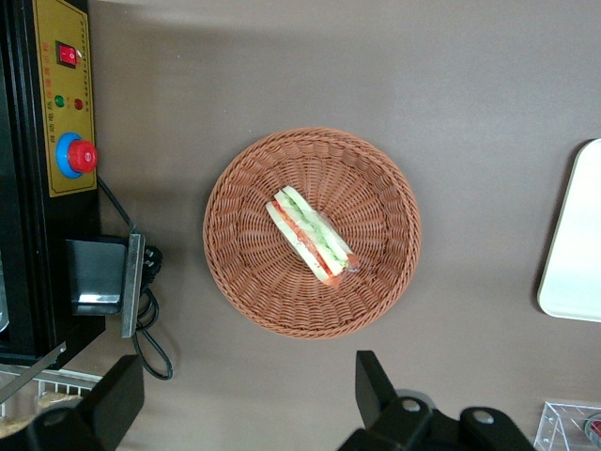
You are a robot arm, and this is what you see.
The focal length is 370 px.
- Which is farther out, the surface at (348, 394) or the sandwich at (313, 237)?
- The surface at (348, 394)
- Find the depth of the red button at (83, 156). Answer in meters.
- Roughly 0.458 m
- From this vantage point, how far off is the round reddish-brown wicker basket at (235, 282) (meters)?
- Roughly 0.527 m
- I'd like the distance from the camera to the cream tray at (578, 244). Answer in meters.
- Roughly 0.527 m
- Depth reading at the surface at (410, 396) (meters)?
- Roughly 0.108 m
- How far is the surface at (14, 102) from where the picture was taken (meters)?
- Roughly 0.388 m
